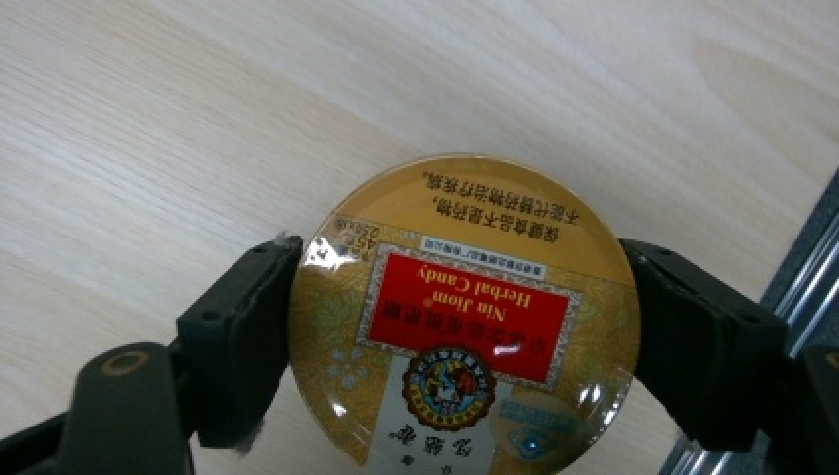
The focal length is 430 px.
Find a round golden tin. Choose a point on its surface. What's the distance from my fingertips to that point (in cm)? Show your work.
Where the fingertips would meet: at (452, 262), depth ≈ 11.2 cm
Round golden tin: at (464, 325), depth ≈ 7.4 cm
Forward = object depth - fingertip depth = 7.4 - 11.2 = -3.8 cm
Right of the fingertips ≈ -0.1 cm
Down from the fingertips ≈ 0.9 cm
Distance = √(forward² + right² + down²) = √((-3.8)² + (-0.1)² + 0.9²) = 3.9 cm
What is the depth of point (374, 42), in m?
0.122
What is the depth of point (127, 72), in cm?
12.1
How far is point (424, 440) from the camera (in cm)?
7.5
